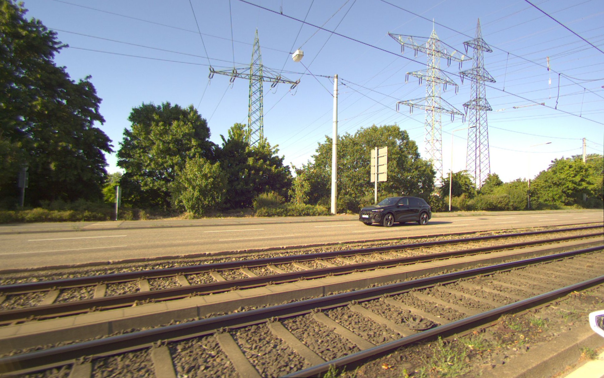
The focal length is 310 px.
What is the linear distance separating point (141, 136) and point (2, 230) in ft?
34.2

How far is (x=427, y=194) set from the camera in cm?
3191

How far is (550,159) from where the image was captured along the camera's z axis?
1985 inches

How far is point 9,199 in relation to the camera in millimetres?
19447

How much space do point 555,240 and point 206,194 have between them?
1804 cm

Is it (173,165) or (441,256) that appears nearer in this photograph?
(441,256)

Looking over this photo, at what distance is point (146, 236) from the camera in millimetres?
11577

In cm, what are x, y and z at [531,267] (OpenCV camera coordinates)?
(508, 165, 693)

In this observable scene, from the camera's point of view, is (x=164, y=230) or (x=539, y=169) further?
(x=539, y=169)

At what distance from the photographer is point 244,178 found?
2579 cm

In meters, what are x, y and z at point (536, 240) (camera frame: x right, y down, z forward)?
(8.16, 1.65, 10.91)

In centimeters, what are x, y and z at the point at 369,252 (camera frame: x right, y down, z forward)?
(185, 168, 881)

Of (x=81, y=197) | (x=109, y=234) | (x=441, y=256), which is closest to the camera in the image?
(x=441, y=256)

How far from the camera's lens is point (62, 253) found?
26.6 ft

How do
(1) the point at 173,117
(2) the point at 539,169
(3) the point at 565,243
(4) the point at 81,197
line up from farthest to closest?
(2) the point at 539,169 > (1) the point at 173,117 > (4) the point at 81,197 > (3) the point at 565,243

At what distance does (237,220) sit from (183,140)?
27.8ft

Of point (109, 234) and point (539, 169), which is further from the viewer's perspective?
point (539, 169)

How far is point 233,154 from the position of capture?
27.9 metres

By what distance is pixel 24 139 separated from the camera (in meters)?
18.4

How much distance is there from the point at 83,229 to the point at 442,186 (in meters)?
49.6

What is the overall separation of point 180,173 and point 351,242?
46.7ft

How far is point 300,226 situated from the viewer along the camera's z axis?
612 inches

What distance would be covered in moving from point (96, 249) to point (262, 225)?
8.29 metres
